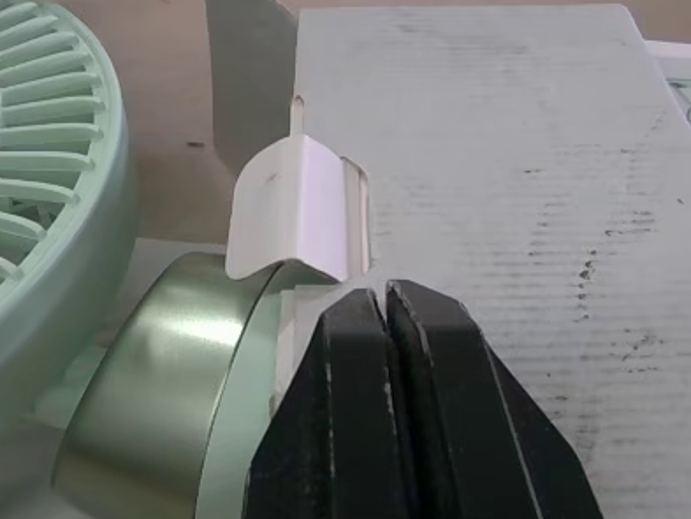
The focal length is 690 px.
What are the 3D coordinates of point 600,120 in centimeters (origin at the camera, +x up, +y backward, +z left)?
(2.8, -14.1, -5.2)

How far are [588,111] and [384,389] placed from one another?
0.10 metres

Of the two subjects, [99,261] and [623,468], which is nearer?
[623,468]

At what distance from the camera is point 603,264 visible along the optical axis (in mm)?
115

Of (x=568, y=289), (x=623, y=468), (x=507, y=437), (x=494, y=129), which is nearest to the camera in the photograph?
(x=507, y=437)

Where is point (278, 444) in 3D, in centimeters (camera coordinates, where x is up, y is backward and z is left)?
(-1.8, -6.6, 0.6)

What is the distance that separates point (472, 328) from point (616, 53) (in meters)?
0.10

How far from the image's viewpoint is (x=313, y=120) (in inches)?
5.31

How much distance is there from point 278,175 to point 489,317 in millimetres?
43

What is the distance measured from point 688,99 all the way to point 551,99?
42mm

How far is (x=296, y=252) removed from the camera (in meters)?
0.11

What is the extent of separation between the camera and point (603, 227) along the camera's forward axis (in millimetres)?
121

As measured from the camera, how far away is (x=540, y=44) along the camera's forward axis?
0.16 metres

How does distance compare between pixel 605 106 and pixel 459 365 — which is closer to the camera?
pixel 459 365

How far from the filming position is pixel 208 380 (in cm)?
10.9

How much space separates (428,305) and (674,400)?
4.0cm

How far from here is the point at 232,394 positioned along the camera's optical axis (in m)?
0.11

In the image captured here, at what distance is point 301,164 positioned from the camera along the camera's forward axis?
4.64 inches

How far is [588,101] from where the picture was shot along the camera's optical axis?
14.5cm

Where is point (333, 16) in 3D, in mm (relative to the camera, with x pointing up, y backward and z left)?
(57, -160, 3)

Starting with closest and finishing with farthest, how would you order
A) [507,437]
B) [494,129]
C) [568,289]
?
[507,437], [568,289], [494,129]

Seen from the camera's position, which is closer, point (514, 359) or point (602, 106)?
point (514, 359)

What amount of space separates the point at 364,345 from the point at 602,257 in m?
0.06
